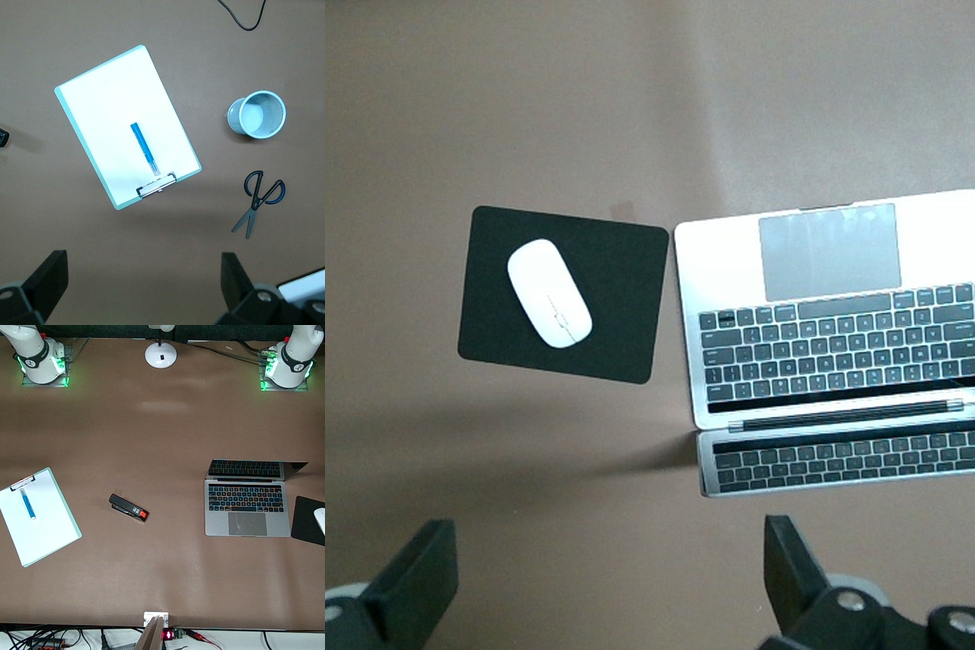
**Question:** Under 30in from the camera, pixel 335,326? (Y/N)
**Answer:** Y

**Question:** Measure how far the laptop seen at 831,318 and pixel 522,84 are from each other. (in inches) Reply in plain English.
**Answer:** A straight line from the laptop seen at 831,318 to pixel 522,84 would be 15.5in long.

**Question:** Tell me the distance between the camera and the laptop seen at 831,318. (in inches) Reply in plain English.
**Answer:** The laptop seen at 831,318 has a depth from the camera of 20.7in.

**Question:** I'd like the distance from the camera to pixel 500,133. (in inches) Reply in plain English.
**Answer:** Along the camera's viewing axis, pixel 500,133 is 21.2in out.

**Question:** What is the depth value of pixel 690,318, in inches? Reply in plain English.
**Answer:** The camera sees pixel 690,318 at a depth of 21.0in.

